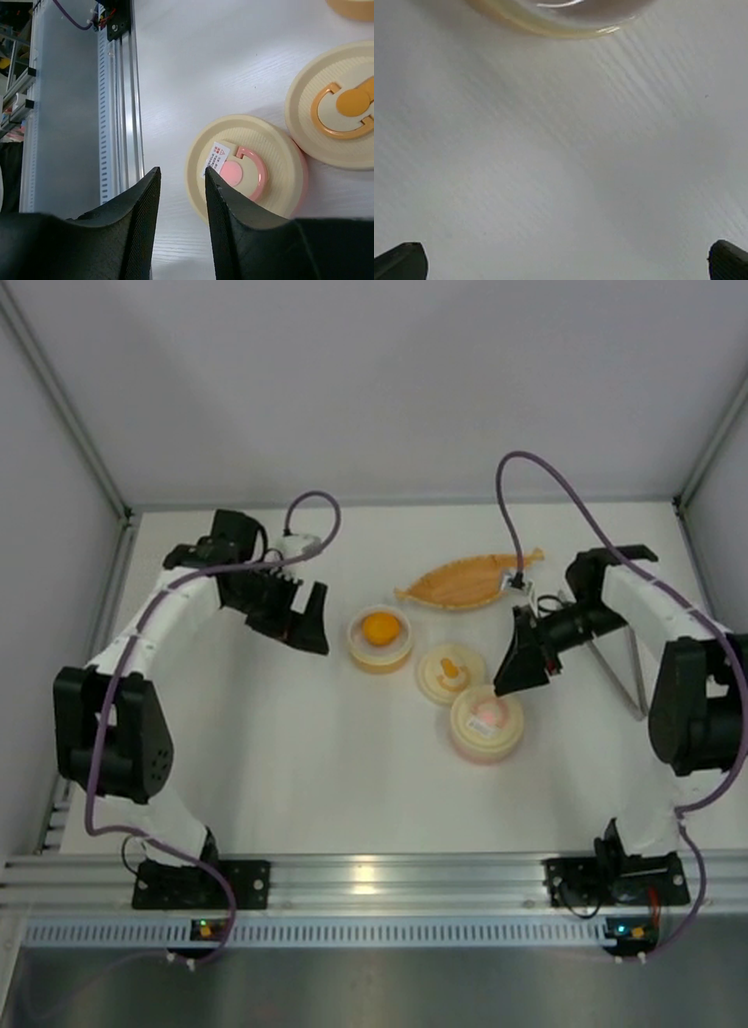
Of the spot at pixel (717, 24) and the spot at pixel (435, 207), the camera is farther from the spot at pixel (717, 24).
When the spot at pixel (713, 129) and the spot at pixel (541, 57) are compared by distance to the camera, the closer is the spot at pixel (541, 57).
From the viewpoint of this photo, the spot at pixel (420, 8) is twenty-four centimetres away.
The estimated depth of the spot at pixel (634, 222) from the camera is thirty-one centimetres.
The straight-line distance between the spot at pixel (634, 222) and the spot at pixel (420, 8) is seventeen centimetres.
